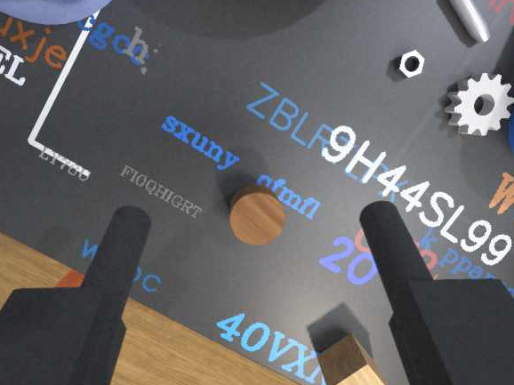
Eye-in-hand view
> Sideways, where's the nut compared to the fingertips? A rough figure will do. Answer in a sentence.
Centering the tool tip on the nut calls for a sideways translation of 9 centimeters to the right.
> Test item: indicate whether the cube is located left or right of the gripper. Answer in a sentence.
The side of the gripper that the cube is on is the right.
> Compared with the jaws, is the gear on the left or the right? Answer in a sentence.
Horizontally, the gear is offset from the gripper to the right.
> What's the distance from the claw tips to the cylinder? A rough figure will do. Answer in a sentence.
The cylinder sits 7 centimeters from the gripper's fingertips.
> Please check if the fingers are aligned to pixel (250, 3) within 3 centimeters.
No
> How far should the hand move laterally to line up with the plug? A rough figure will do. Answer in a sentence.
Measured left/right from the fingertips, the plug sits 12 centimeters to the right.
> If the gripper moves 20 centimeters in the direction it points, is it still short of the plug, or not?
No
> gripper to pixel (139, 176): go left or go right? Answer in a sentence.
For alignment with pixel (139, 176), the direction of travel is left.
